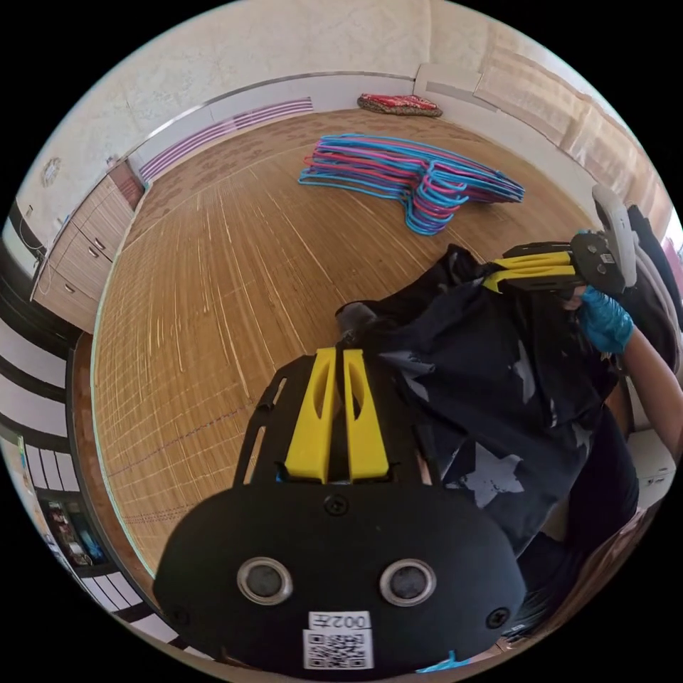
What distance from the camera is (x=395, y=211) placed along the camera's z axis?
325mm

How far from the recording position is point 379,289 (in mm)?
263

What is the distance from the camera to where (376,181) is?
31.9 cm

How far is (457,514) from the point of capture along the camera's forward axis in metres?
0.04

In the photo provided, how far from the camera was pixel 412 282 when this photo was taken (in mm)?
265

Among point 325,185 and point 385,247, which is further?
point 325,185

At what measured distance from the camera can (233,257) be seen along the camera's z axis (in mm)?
307

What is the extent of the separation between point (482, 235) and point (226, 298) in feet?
1.56

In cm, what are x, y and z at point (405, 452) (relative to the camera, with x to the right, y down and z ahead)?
(2.2, 3.8, 6.5)

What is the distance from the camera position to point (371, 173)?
12.06 inches

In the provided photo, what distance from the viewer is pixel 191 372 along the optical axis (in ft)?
0.78

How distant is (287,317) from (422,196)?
0.26m

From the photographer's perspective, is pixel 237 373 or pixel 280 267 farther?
pixel 280 267

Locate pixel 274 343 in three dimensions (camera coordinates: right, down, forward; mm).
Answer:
(-88, -5, 245)

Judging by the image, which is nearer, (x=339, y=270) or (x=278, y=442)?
(x=278, y=442)

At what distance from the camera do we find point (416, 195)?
243mm

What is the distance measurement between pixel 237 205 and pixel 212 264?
0.675 ft

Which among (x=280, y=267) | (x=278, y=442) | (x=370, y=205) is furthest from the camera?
(x=370, y=205)

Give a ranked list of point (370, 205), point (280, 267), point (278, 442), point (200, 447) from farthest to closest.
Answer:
point (370, 205) > point (280, 267) > point (200, 447) > point (278, 442)

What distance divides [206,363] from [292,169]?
1.822ft

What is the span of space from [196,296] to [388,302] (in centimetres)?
31.2

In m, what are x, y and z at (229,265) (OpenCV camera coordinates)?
(-0.201, -0.142, 0.301)

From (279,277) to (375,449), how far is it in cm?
28.0
